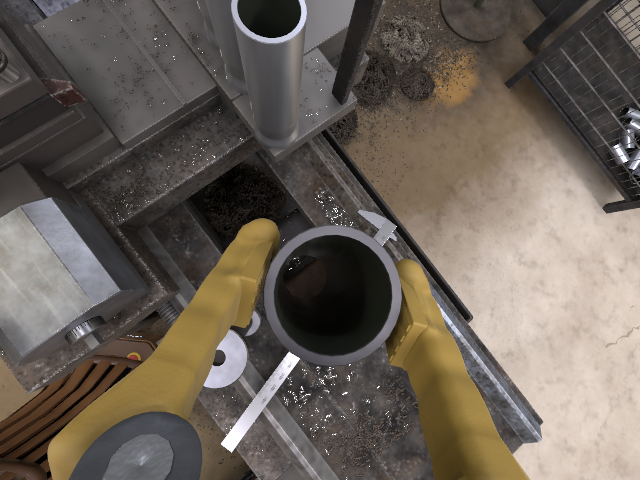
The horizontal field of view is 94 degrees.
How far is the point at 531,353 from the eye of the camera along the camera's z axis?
1.43 meters

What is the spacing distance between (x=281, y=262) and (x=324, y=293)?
0.16 metres

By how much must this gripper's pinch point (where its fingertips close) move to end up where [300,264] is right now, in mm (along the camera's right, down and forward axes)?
(-64, 62, 775)

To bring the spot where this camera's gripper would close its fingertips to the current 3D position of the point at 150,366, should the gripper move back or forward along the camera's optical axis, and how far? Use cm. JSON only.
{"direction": "back", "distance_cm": 7.3}

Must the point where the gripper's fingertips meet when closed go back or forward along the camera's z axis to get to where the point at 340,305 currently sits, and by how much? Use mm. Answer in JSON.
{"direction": "forward", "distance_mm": 47}

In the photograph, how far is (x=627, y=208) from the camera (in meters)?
1.46

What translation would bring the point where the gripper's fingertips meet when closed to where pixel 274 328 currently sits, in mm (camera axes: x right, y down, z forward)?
(-20, 17, -33)

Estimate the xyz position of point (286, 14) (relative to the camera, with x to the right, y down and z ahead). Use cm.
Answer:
(-2.5, -16.9, 22.3)

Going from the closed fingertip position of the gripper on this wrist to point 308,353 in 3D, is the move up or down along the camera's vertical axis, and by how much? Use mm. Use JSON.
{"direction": "down", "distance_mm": 26}

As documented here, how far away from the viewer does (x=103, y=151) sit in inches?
13.96

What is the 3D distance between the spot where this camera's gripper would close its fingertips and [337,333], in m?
0.03

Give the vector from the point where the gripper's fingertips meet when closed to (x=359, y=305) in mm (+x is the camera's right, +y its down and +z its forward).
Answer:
(15, 19, 12)

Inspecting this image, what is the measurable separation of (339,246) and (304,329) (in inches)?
1.65

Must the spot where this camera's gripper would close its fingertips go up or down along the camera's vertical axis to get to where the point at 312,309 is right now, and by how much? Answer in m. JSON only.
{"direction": "down", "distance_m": 0.037}

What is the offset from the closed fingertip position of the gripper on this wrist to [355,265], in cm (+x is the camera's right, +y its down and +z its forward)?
(1.4, 0.0, 1.9)

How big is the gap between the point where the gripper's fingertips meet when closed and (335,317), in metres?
0.04

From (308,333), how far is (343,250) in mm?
43

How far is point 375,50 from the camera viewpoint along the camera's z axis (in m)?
1.47

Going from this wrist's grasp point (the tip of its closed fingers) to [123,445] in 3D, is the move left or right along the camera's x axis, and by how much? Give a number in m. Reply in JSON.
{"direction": "left", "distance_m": 0.036}

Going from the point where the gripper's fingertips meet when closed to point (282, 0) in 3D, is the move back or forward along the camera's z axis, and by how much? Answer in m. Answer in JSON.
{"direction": "forward", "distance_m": 0.078}
